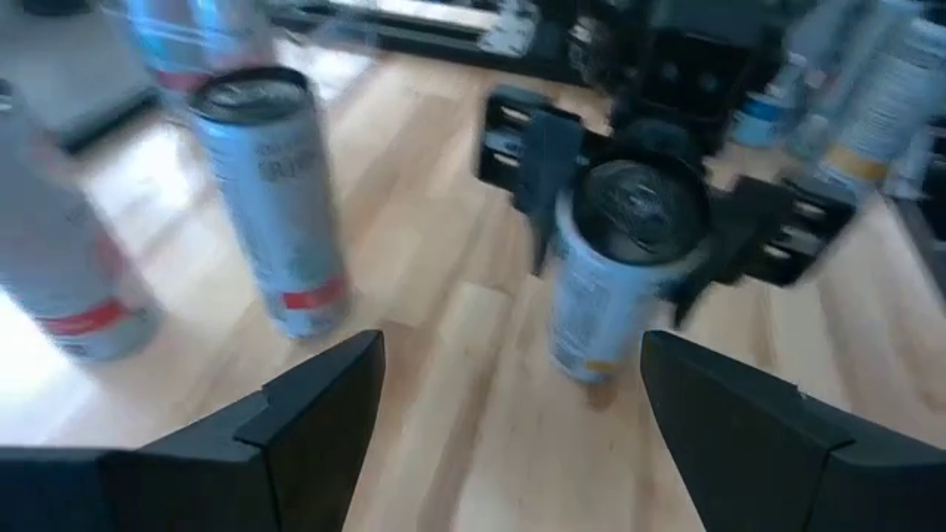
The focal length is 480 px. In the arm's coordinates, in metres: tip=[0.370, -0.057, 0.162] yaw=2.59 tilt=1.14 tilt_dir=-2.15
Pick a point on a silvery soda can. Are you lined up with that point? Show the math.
Silvery soda can: pixel (625, 263)
Going straight down, the gripper lands: below the image
Gap right in the image ≈ 0.051 m
Gap up in the image ≈ 0.073 m
Image right, in the arm's axes = (cos(yaw), sin(yaw)) = (cos(2.59), sin(2.59)) = (-0.852, 0.524)
Image up, in the arm's axes = (-sin(yaw), cos(yaw)) = (-0.524, -0.852)
Move = gap right * image right + gap up * image up = 0.051 * (-0.852, 0.524) + 0.073 * (-0.524, -0.852) = (-0.082, -0.035) m
Goal = tip + move = (0.370, -0.057) + (-0.082, -0.035) = (0.288, -0.092) m
Distance to move = sqrt((-0.082)^2 + (-0.035)^2) = 0.089 m
Lined up (within 0.02 m)? 0.089 >= 0.02, so no
